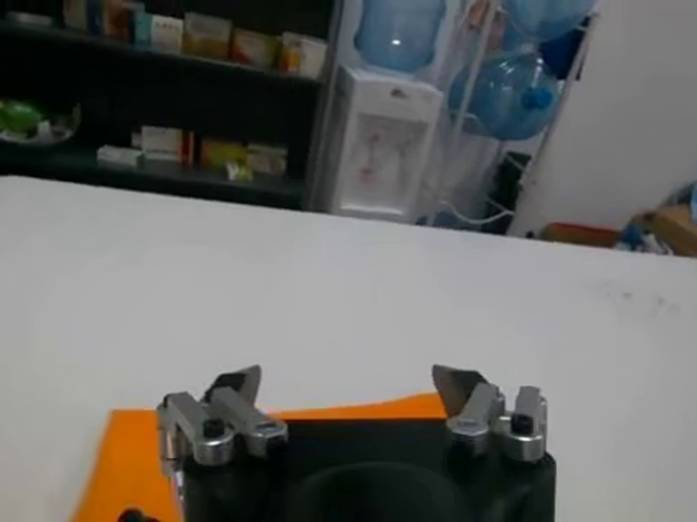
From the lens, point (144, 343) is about 38.6 centimeters away.
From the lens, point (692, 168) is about 219.2 centimeters away.
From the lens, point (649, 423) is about 43.3 centimeters away.
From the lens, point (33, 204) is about 54.3 centimeters away.
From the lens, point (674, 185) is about 222.7 centimeters away.
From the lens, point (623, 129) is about 205.1 centimeters away.
